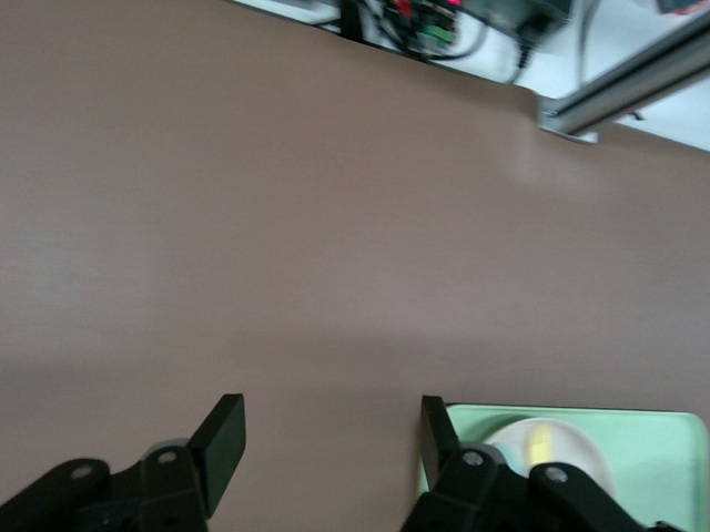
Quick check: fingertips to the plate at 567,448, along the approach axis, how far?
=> ~0.258m
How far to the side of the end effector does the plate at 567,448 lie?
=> right: 0.222m
